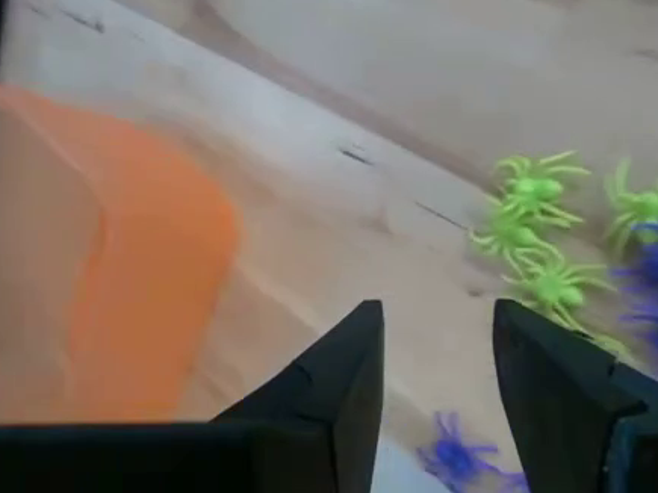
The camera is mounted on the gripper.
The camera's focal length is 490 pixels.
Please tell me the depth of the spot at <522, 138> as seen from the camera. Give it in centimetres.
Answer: approximately 15.6 centimeters
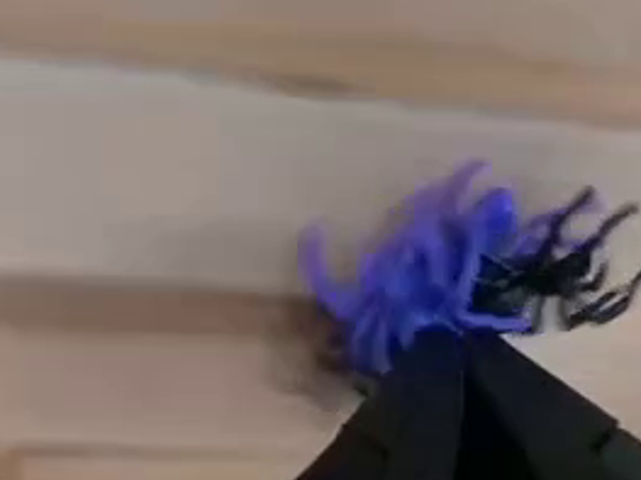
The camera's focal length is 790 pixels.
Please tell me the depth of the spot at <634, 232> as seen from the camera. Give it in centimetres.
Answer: approximately 10.9 centimeters
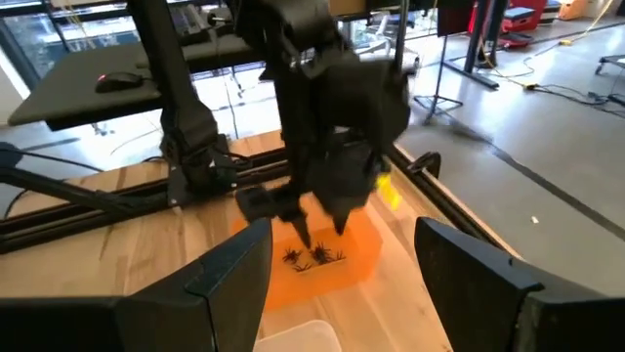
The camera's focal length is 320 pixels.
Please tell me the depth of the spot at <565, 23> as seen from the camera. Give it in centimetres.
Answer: approximately 413.9 centimeters
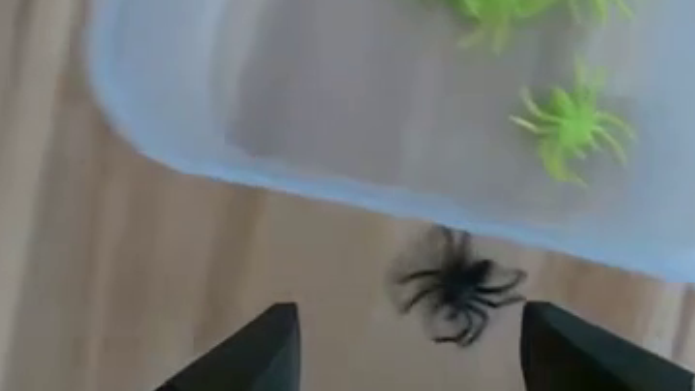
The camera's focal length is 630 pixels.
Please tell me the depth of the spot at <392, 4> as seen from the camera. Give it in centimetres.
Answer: approximately 16.6 centimeters
